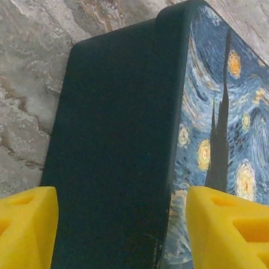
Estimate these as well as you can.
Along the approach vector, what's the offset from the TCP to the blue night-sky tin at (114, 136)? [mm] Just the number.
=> 26
